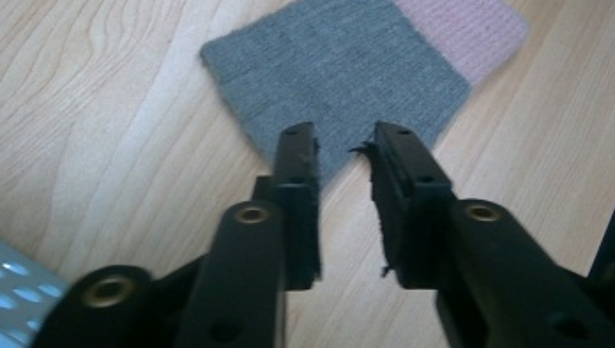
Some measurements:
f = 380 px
farther one between the surface at column 492, row 37 and the surface at column 518, row 249 ... surface at column 492, row 37
measured depth of the surface at column 368, row 257 (centimetres) ... 19
3D distance between the surface at column 492, row 37 and the surface at column 158, row 11 (centimetres) ... 19
the surface at column 158, row 11 distance to camera (centimetres) ... 19
the surface at column 267, row 78 z distance from camera (centimetres) ... 19
